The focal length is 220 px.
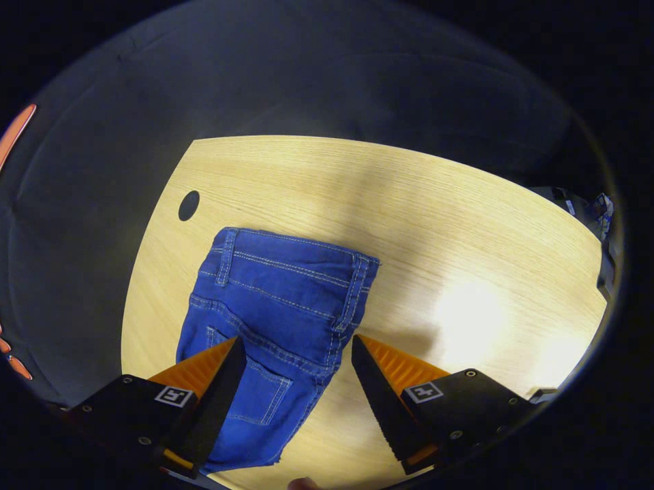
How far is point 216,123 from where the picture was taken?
0.402 m

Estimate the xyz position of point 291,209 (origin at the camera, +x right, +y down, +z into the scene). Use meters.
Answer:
(-0.038, -0.045, 0.236)

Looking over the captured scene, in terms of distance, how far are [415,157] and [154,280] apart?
1.505 feet

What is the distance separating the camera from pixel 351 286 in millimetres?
167

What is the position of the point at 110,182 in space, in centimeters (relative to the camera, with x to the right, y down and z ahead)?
(-39.8, -14.3, 24.4)

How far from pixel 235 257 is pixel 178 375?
142 mm

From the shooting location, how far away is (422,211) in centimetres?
18.4

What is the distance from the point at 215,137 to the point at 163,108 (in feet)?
0.557

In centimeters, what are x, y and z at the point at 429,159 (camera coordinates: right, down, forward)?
(10.9, -9.9, 19.4)

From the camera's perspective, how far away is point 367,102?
1.591 ft

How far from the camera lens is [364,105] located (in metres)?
0.497

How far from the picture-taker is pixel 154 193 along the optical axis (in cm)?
36.7

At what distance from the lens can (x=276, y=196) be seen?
250mm

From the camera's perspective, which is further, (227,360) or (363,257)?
(363,257)

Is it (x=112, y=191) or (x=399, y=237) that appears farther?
(x=112, y=191)

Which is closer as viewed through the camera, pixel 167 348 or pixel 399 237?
pixel 399 237

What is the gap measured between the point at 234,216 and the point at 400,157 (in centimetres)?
21.7

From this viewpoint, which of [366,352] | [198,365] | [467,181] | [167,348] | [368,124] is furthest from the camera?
[368,124]

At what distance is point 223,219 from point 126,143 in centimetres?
29.6

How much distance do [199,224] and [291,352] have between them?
0.831 feet

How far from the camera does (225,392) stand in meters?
0.082

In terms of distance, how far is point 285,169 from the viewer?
0.259 meters

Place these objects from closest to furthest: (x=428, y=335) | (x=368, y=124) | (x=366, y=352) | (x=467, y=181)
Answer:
(x=366, y=352)
(x=428, y=335)
(x=467, y=181)
(x=368, y=124)
